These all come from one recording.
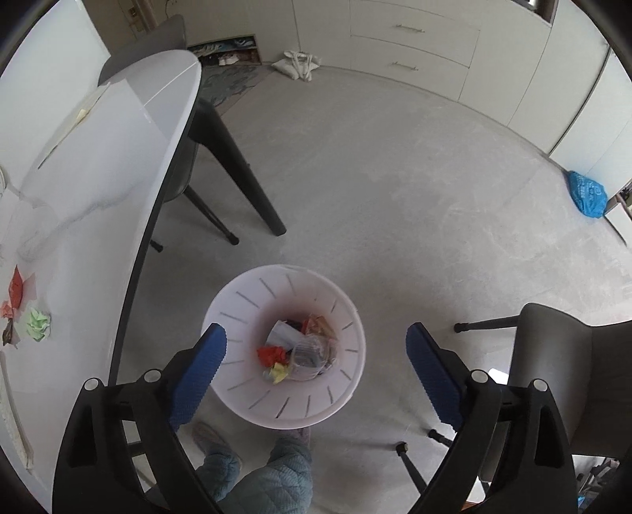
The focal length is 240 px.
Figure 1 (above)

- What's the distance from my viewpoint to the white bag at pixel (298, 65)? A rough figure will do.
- Roughly 1348 mm
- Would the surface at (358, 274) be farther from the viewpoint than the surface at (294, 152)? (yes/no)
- No
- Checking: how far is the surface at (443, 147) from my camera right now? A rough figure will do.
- Roughly 1082 mm
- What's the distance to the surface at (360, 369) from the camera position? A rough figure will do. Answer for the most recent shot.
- Roughly 304 mm
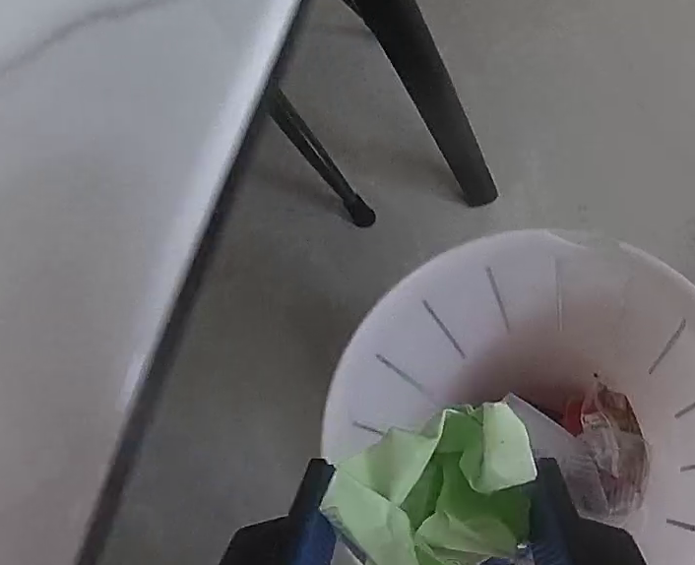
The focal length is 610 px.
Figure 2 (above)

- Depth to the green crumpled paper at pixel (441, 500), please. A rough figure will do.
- Roughly 109 mm
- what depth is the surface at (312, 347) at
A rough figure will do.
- Roughly 967 mm
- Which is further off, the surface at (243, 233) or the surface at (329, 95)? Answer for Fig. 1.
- The surface at (329, 95)
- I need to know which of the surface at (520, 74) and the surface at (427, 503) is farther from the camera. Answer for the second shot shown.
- The surface at (520, 74)
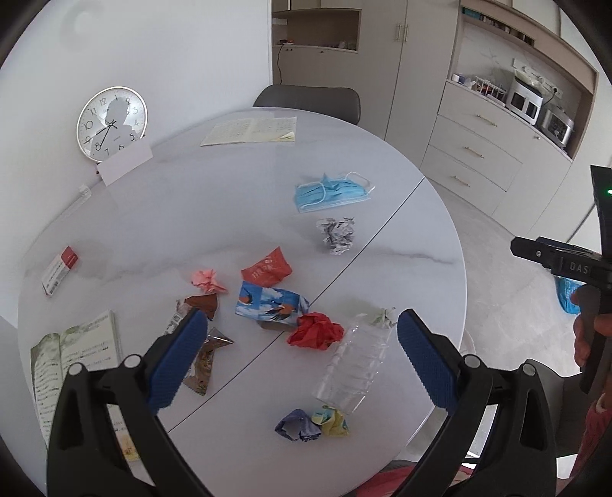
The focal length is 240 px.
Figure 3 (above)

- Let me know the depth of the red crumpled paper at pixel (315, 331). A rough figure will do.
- Roughly 273 mm
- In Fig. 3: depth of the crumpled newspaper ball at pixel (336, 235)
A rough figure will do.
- Roughly 371 mm
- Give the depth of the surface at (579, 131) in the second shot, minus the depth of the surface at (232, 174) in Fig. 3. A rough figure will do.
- 408 mm
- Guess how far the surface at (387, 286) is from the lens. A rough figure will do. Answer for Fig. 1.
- Roughly 873 mm
